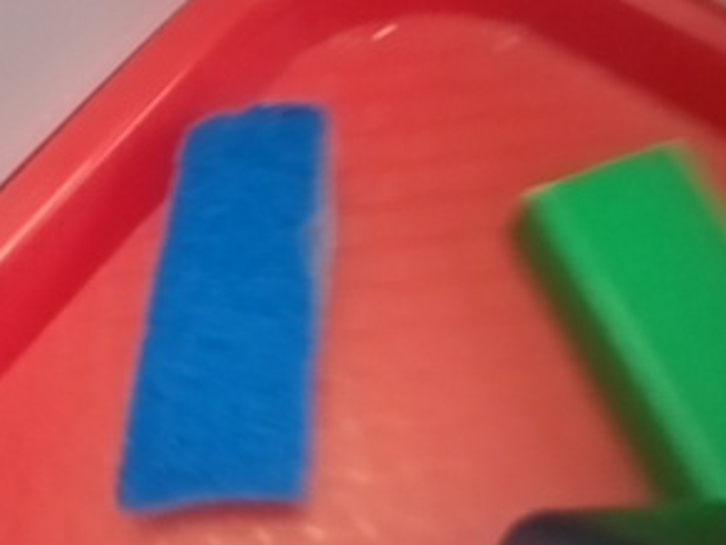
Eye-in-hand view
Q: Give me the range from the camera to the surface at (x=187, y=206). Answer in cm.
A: 14.6 cm
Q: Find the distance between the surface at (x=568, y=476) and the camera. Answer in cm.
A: 14.4 cm
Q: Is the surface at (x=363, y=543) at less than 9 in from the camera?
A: Yes
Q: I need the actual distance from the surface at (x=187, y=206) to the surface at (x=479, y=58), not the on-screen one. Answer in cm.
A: 7.2 cm
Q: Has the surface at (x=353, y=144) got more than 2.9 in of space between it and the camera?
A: Yes
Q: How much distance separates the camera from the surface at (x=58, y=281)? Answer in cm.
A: 15.0 cm
